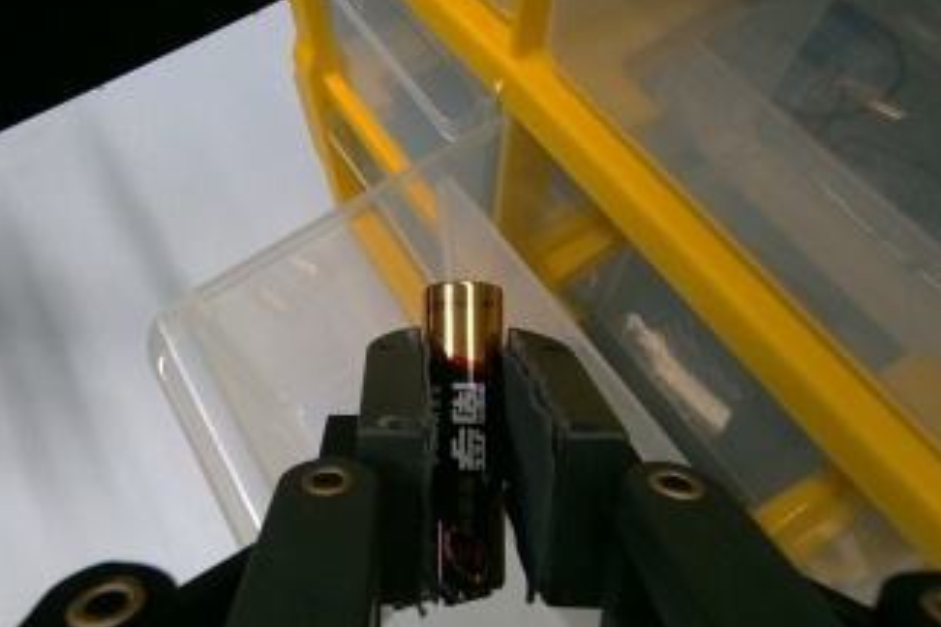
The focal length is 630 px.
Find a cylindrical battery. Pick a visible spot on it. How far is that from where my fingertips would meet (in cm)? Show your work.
Where the fingertips would meet: pixel (450, 370), depth ≈ 11.2 cm
Cylindrical battery: pixel (463, 300), depth ≈ 10.2 cm
Forward = object depth - fingertip depth = 10.2 - 11.2 = -1.0 cm
Right of the fingertips ≈ 0.1 cm
Down from the fingertips ≈ -1.2 cm
Straight-line distance = sqrt(forward^2 + right^2 + down^2) = sqrt((-1.0)^2 + 0.1^2 + (-1.2)^2) = 1.6 cm
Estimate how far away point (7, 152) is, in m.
0.424
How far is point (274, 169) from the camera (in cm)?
40.5
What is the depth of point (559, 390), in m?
0.082
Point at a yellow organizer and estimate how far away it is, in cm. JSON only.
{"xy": [855, 312], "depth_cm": 10.0}
